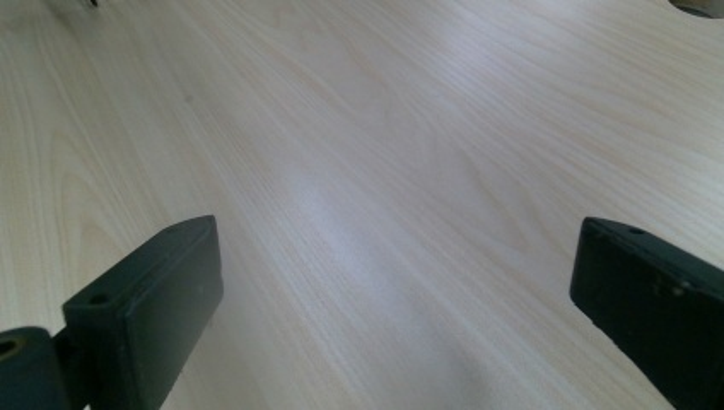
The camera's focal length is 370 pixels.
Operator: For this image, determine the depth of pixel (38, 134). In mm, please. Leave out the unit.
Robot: 231
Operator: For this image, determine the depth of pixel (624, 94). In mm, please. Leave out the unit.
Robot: 232
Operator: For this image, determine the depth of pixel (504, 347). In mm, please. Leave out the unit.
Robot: 153
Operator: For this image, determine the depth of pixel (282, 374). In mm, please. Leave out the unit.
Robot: 150
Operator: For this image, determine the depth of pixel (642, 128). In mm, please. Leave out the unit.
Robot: 216
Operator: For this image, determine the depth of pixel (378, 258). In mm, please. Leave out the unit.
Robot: 177
